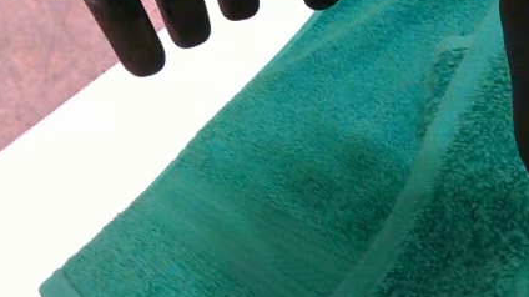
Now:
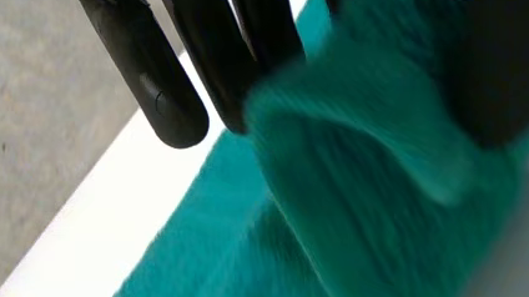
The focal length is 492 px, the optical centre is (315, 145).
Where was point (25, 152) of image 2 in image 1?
[79, 7]
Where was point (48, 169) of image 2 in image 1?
[96, 32]
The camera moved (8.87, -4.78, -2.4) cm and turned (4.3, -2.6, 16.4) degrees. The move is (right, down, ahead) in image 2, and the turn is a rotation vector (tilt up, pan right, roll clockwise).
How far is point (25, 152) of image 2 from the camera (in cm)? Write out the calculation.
Match in image 1: (79, 7)
Lens distortion: small
With the camera's turn undone = (79, 7) rotated by (-4.3, 2.6, -16.4) degrees = (85, 114)
Shift in x = 85 - 25 = 60 px
Pixels from centre = 85 - 315 = -230 px
Depth = (focal length * move right - pixels from centre * move ahead) / shift = (492 * 8.87 - (-230) * (-2.4)) / 60 = (4364.04 - 552) / 60 = 3812.04 / 60 = 63.5 cm
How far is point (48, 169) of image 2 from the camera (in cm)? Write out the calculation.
Match in image 1: (96, 32)
Lens distortion: small
With the camera's turn undone = (96, 32) rotated by (-4.3, 2.6, -16.4) degrees = (107, 133)
Shift in x = 107 - 48 = 59 px
Pixels from centre = 107 - 315 = -208 px
Depth = (focal length * move right - pixels from centre * move ahead) / shift = (492 * 8.87 - (-208) * (-2.4)) / 59 = (4364.04 - 499.2) / 59 = 3864.84 / 59 = 65.5 cm
